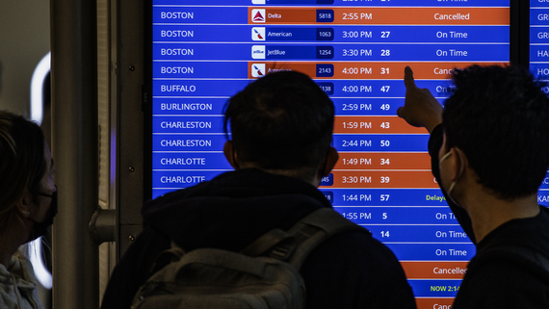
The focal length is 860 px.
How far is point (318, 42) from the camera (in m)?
2.188
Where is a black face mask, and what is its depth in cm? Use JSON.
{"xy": [48, 218], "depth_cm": 175.6}
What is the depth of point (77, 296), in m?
2.450
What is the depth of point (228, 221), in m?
1.445
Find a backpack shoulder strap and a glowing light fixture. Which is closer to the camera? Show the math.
Backpack shoulder strap: at (301, 237), depth ~ 147.3 cm
Glowing light fixture: at (39, 119), depth ~ 349.3 cm
Comparison: 147.3 < 349.3
Closer: backpack shoulder strap
